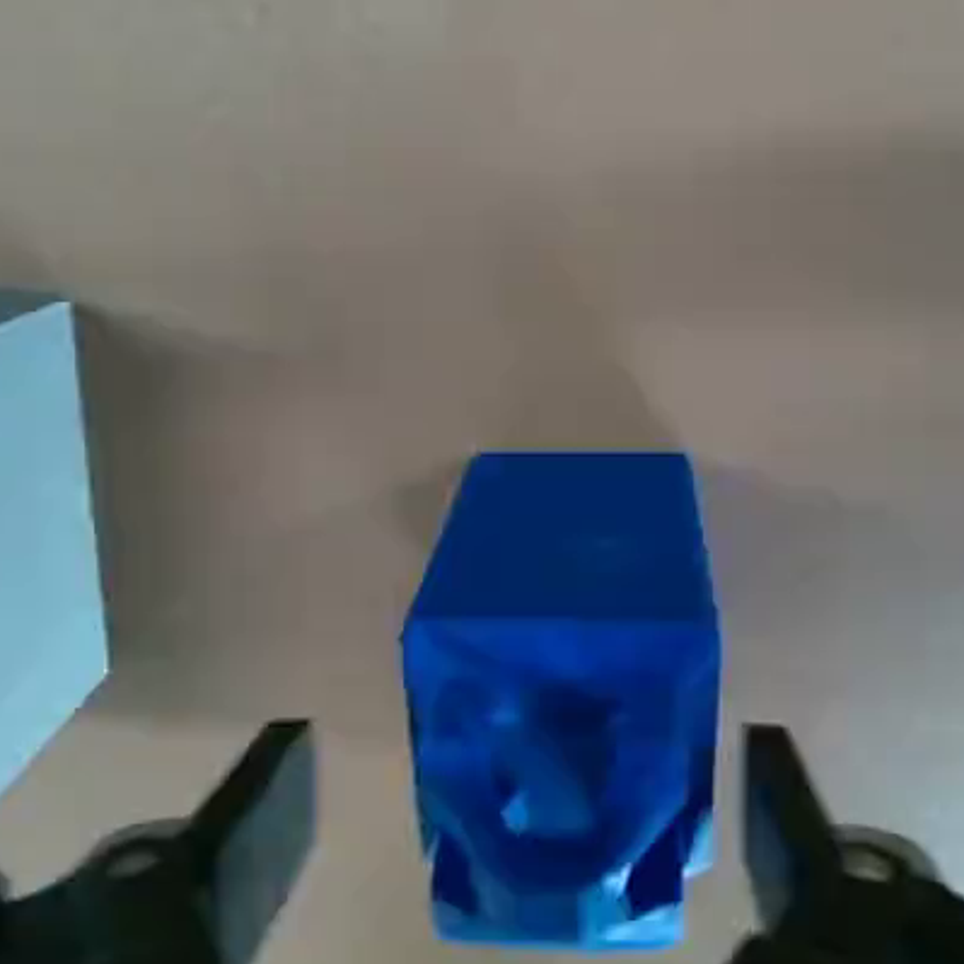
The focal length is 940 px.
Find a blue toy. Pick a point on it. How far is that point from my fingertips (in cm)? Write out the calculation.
Where the fingertips would meet: at (532, 754), depth ~ 15.6 cm
Blue toy: at (556, 704), depth ~ 12.3 cm
Forward = object depth - fingertip depth = 12.3 - 15.6 = -3.3 cm
Right of the fingertips ~ 0.5 cm
Down from the fingertips ~ -1.7 cm
Straight-line distance = sqrt(forward**2 + right**2 + down**2) = sqrt((-3.3)**2 + 0.5**2 + (-1.7)**2) = 3.7 cm
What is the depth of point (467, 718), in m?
0.123
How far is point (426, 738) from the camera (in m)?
0.124
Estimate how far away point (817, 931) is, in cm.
8.8
